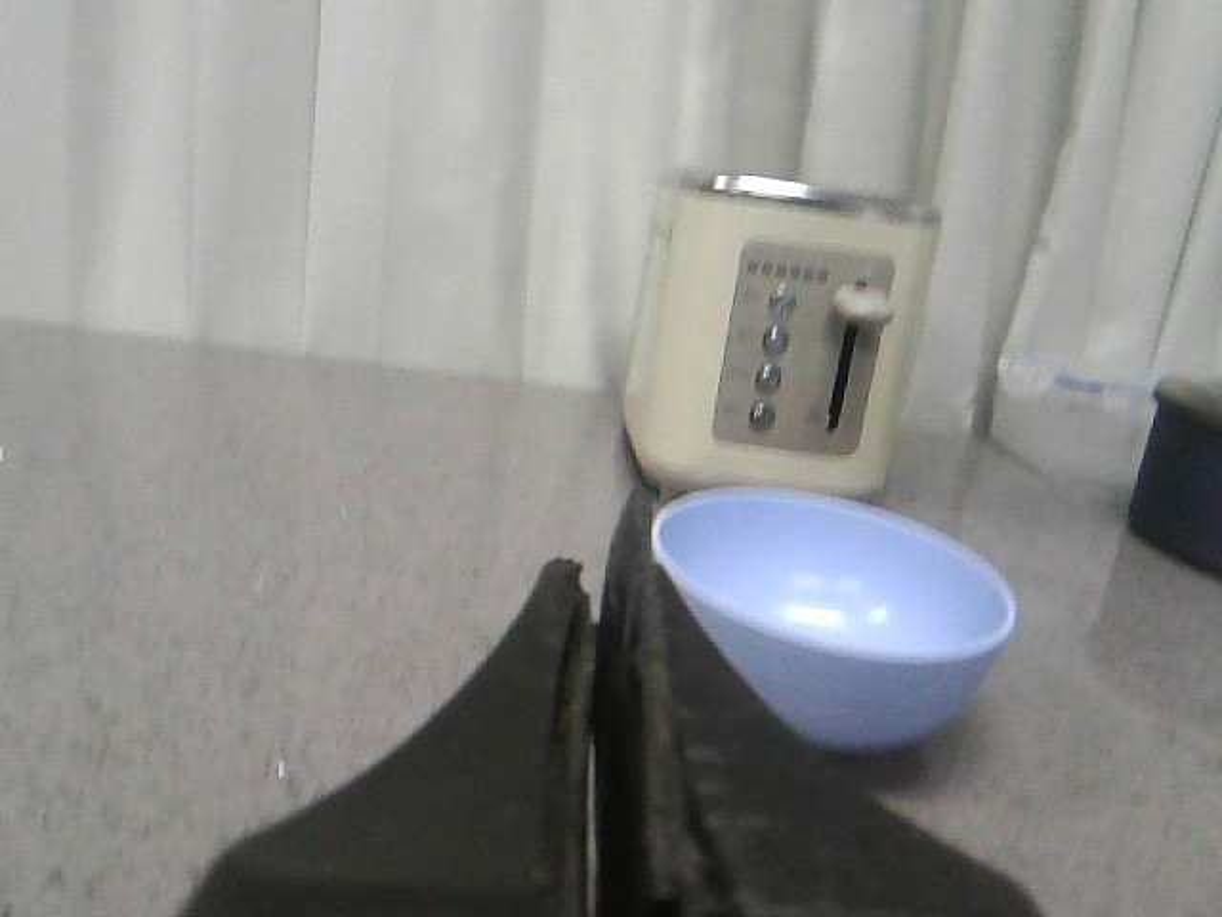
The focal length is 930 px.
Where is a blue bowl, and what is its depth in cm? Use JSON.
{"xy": [860, 619], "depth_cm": 39.4}
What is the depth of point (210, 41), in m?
0.71
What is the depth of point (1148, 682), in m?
0.41
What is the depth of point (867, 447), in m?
0.53
